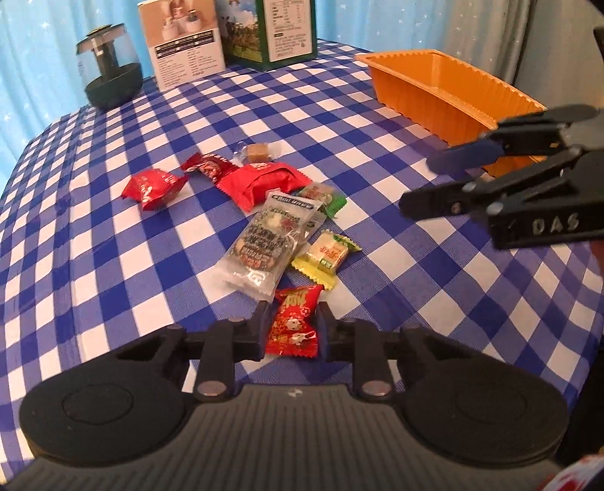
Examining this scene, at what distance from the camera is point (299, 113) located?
0.325 m

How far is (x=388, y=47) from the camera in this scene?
2.464 feet

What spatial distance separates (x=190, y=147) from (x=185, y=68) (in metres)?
0.254

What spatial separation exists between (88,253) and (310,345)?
20.9 cm

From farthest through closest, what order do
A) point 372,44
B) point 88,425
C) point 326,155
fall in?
point 372,44
point 326,155
point 88,425

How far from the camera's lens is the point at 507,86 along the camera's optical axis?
0.287 metres

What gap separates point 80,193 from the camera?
25.5cm

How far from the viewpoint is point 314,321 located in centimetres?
14.6

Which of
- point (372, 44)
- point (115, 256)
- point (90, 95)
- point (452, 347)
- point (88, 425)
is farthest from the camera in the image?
point (372, 44)

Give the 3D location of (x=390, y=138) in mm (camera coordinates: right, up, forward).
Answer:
(108, 112, 290)

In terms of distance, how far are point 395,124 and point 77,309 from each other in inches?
15.01

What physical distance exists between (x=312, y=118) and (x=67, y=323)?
330mm

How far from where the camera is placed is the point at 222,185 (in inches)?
9.17

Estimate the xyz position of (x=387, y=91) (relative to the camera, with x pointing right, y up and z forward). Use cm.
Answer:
(11.9, 18.8, 31.3)

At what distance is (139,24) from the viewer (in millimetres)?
500

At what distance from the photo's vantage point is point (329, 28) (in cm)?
69.7

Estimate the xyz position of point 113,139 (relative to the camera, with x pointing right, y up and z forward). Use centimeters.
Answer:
(-25.4, 13.9, 32.1)

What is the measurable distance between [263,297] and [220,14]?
545mm

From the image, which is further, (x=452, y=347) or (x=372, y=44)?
(x=372, y=44)

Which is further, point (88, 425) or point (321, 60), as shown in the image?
point (321, 60)

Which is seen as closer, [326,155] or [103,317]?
[103,317]

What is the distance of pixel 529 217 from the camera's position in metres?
0.078

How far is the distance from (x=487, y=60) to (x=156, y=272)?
4.345 ft
